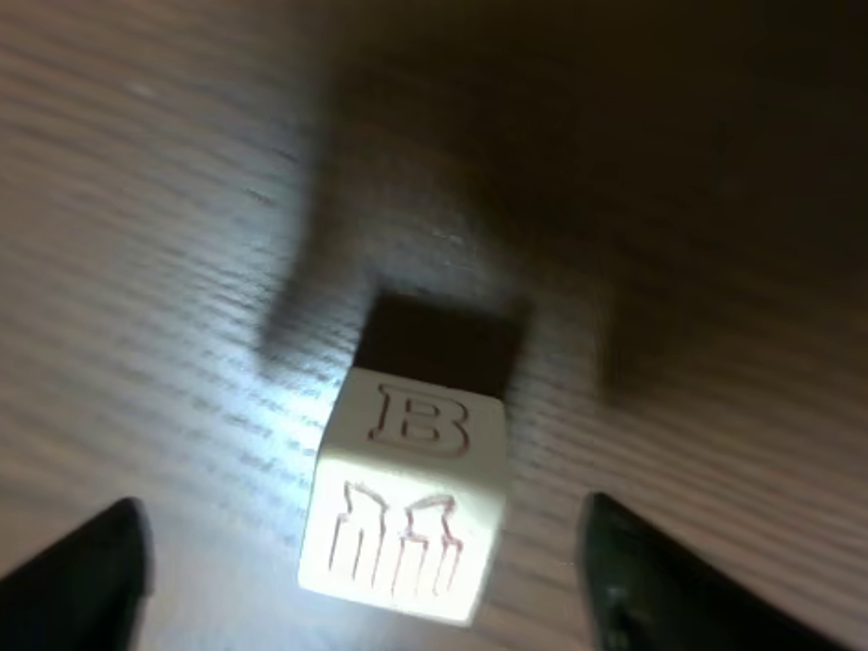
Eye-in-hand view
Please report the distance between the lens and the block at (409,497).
approx. 9.1 centimeters
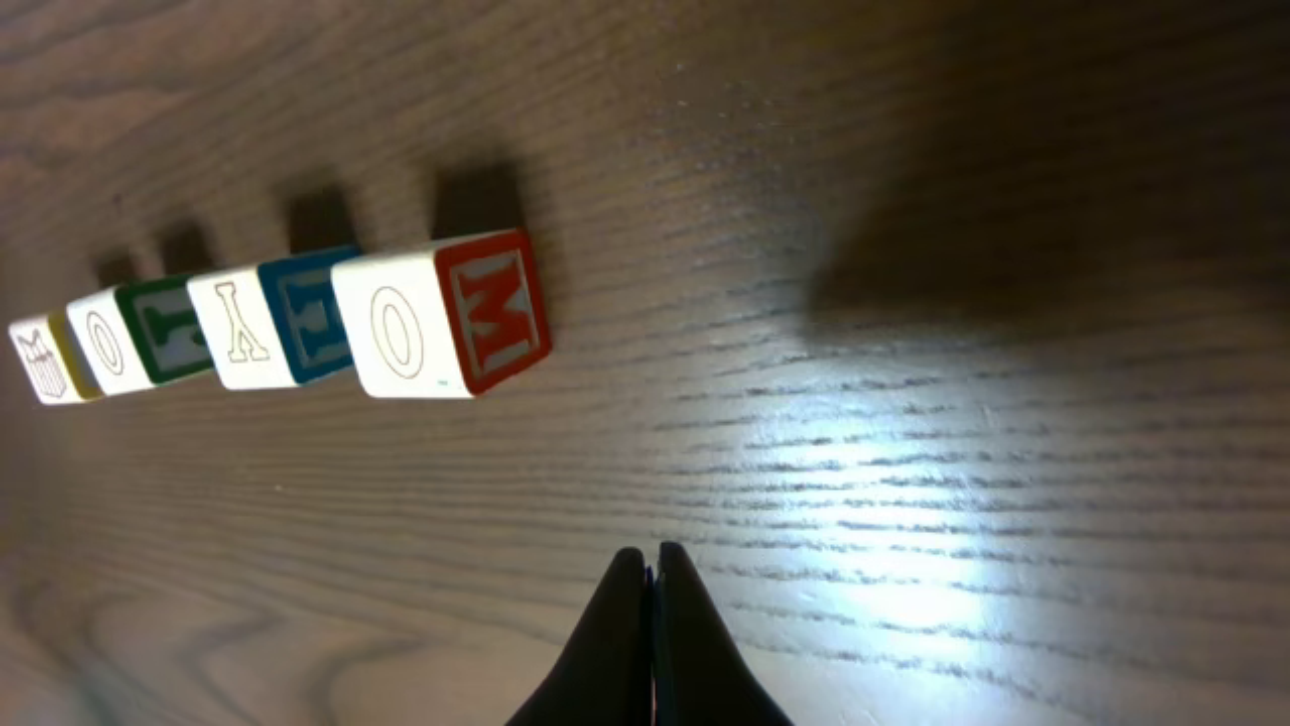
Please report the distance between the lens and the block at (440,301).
approx. 12.3 centimeters
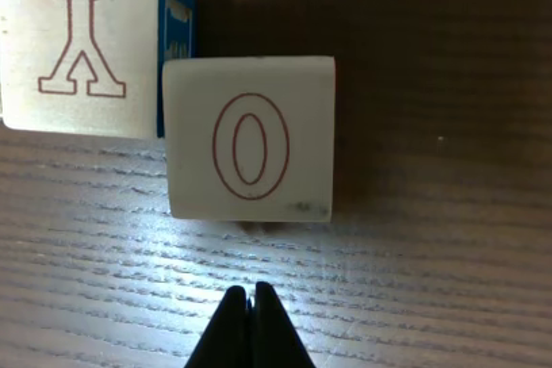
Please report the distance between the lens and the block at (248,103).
approx. 7.5 centimeters
